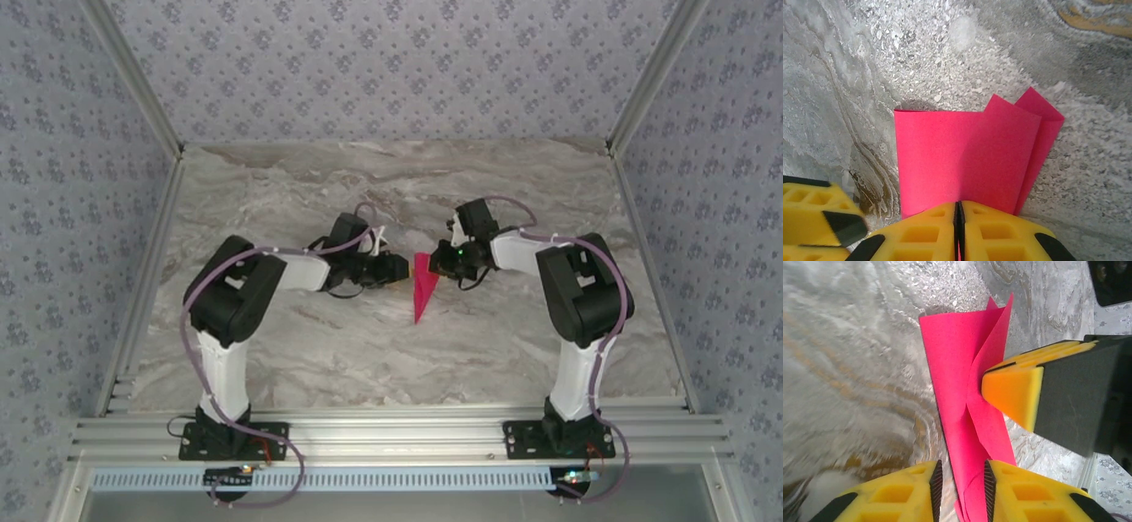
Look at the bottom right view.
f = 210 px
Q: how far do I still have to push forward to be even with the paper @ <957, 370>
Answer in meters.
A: The approach depth from the fingertips to the paper @ <957, 370> is about 0.042 m.
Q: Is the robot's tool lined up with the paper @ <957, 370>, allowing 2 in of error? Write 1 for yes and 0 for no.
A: 1
